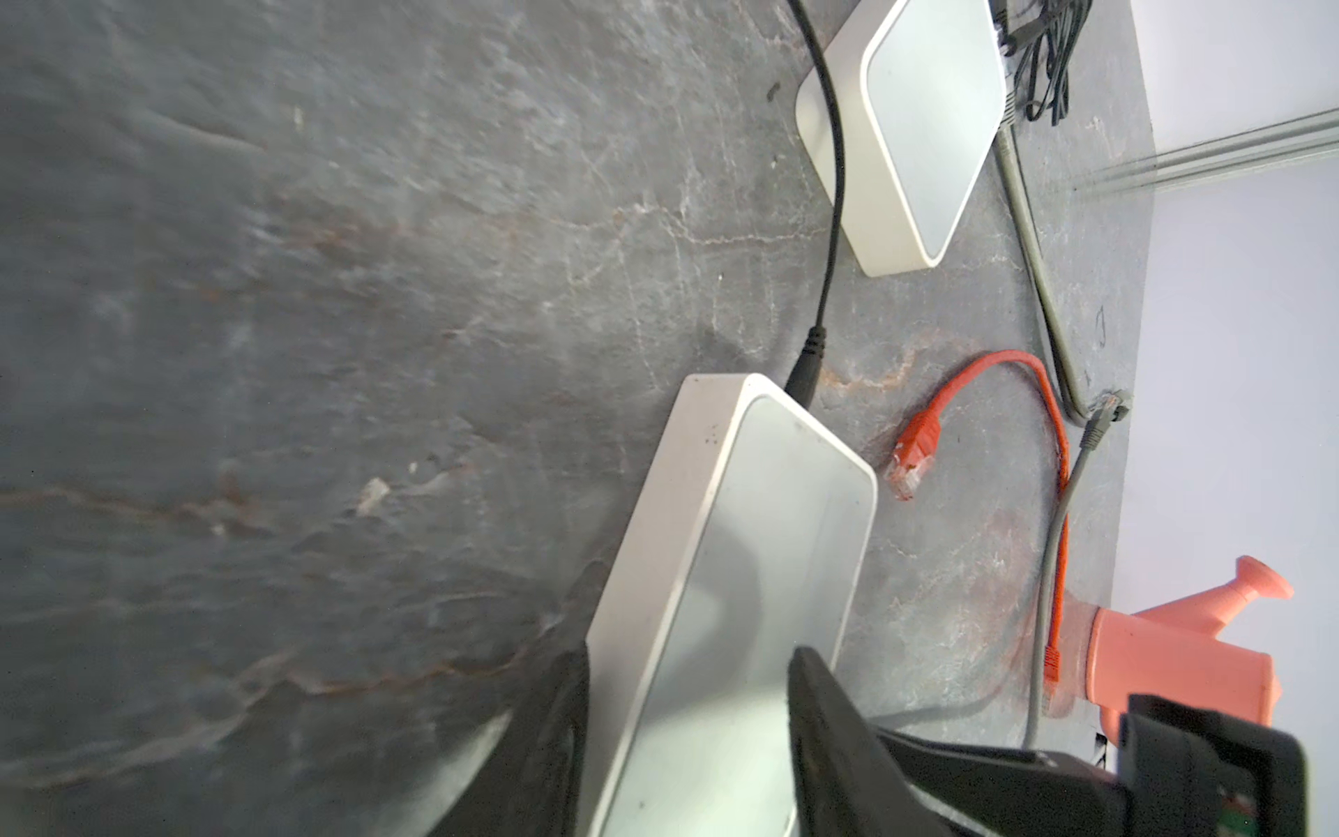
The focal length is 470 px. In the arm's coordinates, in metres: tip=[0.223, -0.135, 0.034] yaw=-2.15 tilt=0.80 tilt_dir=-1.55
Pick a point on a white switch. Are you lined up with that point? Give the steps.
White switch: at (723, 567)
Spot straight below the gripper: (674, 684)
Gap right in the picture ~ 0.012 m
Gap up in the picture ~ 0.020 m
Picture right, in the arm's axes = (cos(yaw), sin(yaw)) = (cos(-2.15), sin(-2.15)) = (-0.547, -0.837)
Picture up, in the arm's axes = (-sin(yaw), cos(yaw)) = (0.837, -0.547)
Move = gap right * picture right + gap up * picture up = 0.012 * (-0.547, -0.837) + 0.020 * (0.837, -0.547) = (0.010, -0.021) m
Goal = tip + move = (0.223, -0.135) + (0.010, -0.021) = (0.233, -0.156) m
Distance to move = sqrt(0.010**2 + (-0.021)**2) = 0.023 m
Lined up (within 0.02 m)? 0.023 >= 0.02, so no
